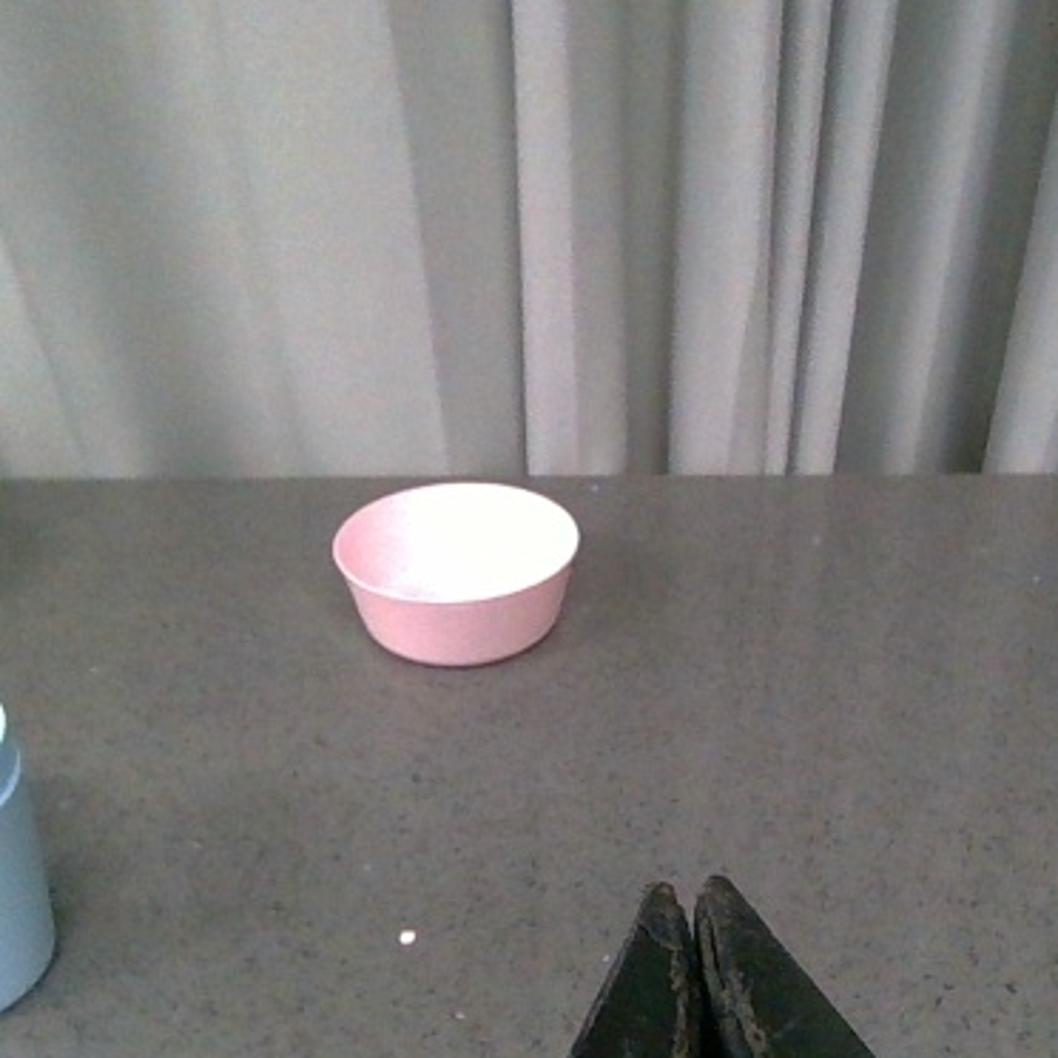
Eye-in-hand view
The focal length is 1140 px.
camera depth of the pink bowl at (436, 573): 60.7 cm
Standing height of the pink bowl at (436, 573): 4.3 cm
